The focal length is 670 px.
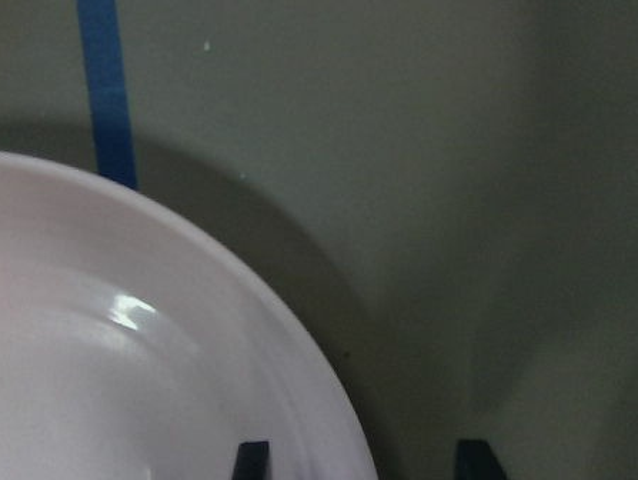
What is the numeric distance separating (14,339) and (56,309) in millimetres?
16

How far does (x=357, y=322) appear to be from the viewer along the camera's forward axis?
19.4 centimetres

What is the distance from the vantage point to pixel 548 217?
18.5 cm

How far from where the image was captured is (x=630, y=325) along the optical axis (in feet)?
0.63

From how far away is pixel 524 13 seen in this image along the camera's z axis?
0.17 meters

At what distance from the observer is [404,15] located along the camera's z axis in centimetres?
17.4

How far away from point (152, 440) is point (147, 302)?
0.140ft

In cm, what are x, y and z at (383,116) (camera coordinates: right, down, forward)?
(1.7, -3.3, 18.1)

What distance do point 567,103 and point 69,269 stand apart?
0.472 feet

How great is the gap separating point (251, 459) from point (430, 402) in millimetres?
74

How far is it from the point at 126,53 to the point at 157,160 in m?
0.03

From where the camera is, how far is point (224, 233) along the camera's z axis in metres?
0.19

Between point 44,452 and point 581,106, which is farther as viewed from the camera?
point 44,452

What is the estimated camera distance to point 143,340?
0.19 m

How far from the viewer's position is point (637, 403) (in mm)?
196

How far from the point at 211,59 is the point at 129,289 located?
68 mm

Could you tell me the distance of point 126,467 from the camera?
0.20 m

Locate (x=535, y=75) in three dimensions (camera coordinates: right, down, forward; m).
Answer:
(0.057, -0.044, 0.176)

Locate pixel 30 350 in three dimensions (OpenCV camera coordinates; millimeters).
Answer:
(-83, 32, 193)
